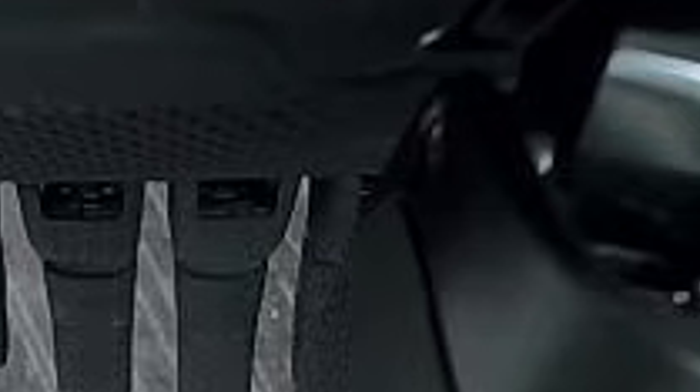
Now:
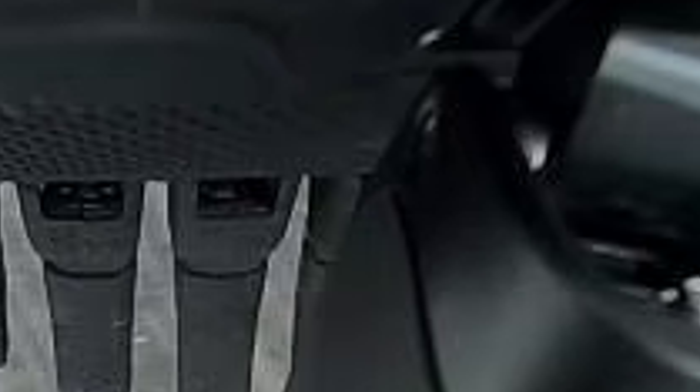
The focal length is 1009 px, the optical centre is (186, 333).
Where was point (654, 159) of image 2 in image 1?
on the gripper
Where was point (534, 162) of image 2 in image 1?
on the gripper
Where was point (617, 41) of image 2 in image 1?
on the gripper
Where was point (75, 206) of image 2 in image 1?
on the gripper
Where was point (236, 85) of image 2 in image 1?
on the gripper
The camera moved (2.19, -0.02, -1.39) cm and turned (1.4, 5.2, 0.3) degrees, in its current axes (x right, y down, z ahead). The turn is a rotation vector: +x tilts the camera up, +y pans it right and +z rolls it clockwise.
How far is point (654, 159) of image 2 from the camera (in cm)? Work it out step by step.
In image 1: it moves with the camera, so can't triangulate
Estimated depth ≈ 5.8 cm
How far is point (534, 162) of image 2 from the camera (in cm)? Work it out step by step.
In image 1: it moves with the camera, so can't triangulate
Estimated depth ≈ 6.0 cm
